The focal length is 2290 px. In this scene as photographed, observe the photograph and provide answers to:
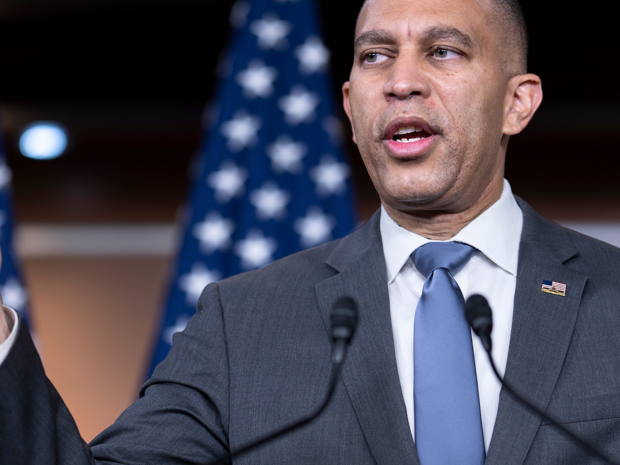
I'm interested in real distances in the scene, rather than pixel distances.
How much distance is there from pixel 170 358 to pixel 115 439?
0.29 m

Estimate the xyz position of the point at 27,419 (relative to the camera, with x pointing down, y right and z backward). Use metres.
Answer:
(0.22, -0.33, -2.70)

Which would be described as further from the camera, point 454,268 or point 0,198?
point 0,198

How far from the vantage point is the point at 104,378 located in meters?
9.61

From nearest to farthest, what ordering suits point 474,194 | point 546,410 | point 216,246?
point 546,410, point 474,194, point 216,246

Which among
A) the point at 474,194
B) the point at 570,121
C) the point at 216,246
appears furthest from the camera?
the point at 570,121

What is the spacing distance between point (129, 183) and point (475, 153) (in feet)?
21.7

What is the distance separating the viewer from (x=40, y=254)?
9.98 m

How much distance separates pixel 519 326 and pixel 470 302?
50 centimetres

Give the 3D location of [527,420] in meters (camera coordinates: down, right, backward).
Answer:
(0.25, 0.29, -3.03)

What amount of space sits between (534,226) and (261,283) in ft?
1.51

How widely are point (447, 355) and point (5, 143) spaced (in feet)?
23.2

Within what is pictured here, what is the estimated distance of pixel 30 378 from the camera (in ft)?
8.87

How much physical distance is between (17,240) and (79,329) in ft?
1.50

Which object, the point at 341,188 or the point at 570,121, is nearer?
the point at 341,188

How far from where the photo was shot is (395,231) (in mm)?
3619

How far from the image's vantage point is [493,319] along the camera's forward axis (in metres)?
3.28

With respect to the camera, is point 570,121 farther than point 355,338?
Yes

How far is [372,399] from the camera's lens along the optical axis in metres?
3.14

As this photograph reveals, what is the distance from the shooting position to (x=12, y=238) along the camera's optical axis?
6.73 meters

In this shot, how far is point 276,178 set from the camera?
675 centimetres

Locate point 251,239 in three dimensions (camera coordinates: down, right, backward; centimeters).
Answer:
(2, -17, -669)

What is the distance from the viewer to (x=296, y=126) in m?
6.80
